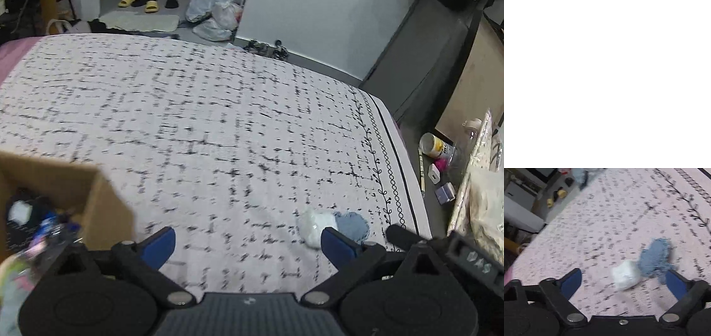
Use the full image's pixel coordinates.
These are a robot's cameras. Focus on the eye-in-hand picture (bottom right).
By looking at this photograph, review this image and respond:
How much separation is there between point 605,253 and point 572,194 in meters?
1.614

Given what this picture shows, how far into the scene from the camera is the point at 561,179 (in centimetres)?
240.4

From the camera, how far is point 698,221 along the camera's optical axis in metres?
0.207

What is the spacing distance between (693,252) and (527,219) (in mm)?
1964

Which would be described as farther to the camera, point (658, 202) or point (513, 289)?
point (658, 202)

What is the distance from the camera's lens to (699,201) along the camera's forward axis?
215 millimetres

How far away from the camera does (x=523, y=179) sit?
2703 mm

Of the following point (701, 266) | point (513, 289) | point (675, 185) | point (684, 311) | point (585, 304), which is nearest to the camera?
point (684, 311)

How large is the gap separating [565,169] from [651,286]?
98.53 inches

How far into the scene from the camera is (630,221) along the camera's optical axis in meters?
0.311

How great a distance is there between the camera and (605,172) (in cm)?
45.6

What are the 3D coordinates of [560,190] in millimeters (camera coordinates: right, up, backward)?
(-641, 791, -1976)

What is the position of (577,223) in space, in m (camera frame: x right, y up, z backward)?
(-0.087, 0.079, -0.452)

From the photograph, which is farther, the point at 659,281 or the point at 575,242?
the point at 575,242

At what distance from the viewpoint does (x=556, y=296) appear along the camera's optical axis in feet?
0.256

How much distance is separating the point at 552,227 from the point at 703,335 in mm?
594

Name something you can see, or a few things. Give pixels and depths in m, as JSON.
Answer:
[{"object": "blue cloth", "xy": [654, 257], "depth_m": 0.227}]

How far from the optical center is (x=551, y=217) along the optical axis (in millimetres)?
1886
